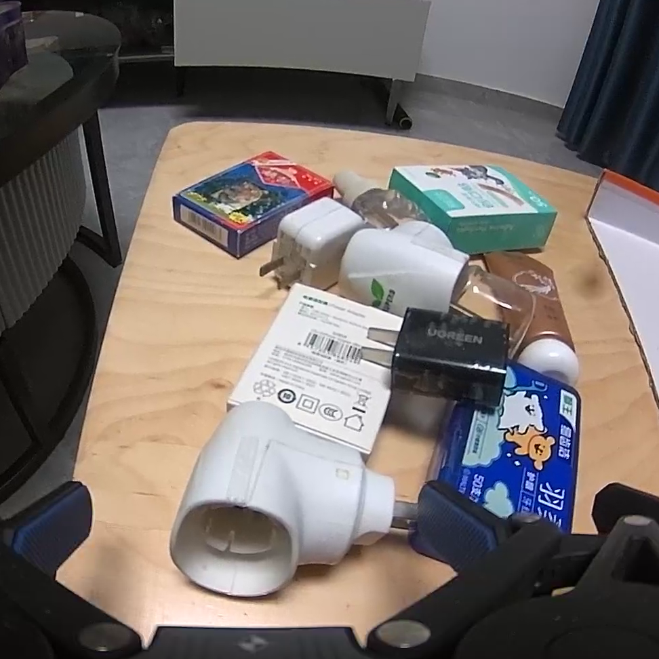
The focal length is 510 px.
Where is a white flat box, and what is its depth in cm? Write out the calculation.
Position in the image: (319, 376)
Opposite edges: (262, 340), (389, 389)
Apparent size = √((389 - 262)² + (389 - 340)²) = 136 px
True size ≈ 5.7 cm
Distance = focal length · true size / apparent size = 510 · 5.7 / 136 = 21.4 cm
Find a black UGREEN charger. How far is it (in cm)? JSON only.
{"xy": [451, 356], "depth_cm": 18.2}
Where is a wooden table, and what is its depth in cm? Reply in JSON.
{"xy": [150, 329], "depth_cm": 24.9}
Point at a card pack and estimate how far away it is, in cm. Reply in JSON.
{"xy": [245, 200], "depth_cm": 29.3}
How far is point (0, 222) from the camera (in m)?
0.377
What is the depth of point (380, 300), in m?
0.232
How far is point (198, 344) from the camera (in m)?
0.244
